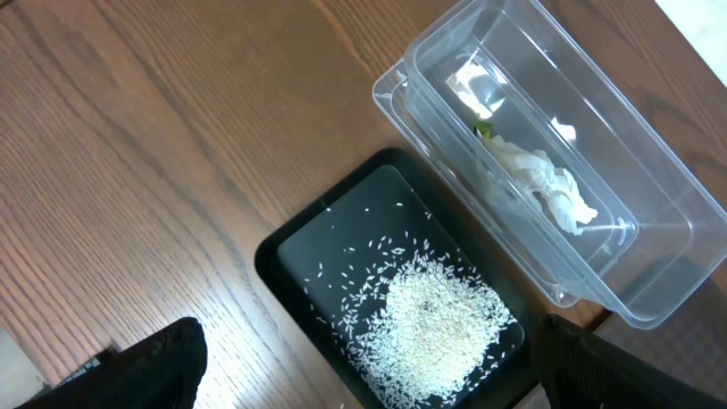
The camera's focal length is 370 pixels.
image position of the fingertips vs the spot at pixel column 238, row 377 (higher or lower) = higher
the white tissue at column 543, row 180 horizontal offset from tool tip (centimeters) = right 17
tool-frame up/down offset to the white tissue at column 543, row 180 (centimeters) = down 6
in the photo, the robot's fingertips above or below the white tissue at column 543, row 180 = below
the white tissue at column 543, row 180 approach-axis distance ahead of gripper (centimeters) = 26
